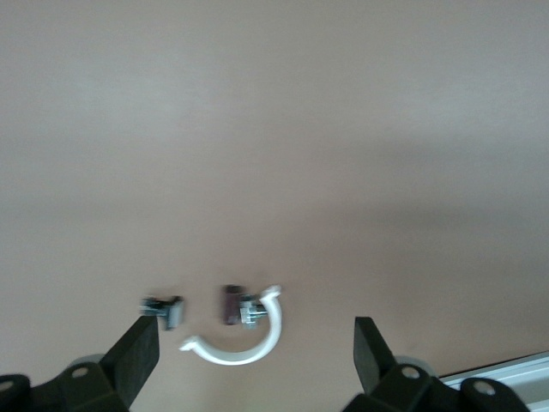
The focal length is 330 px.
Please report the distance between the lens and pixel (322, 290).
Pixel (322, 290) sits 22.2 inches from the camera.
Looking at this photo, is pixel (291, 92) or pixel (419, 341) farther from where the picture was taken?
Of pixel (291, 92) and pixel (419, 341), the more distant from the viewpoint is pixel (419, 341).
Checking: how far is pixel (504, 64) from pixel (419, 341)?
Pixel (504, 64) and pixel (419, 341) sit about 18.1 inches from each other.
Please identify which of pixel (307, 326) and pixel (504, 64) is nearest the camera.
Depth-wise, of pixel (307, 326) and pixel (504, 64), the nearer is pixel (504, 64).
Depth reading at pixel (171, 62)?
Pixel (171, 62) lies at roughly 18.7 inches from the camera.
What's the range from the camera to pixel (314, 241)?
The camera is separated from pixel (314, 241) by 21.3 inches.
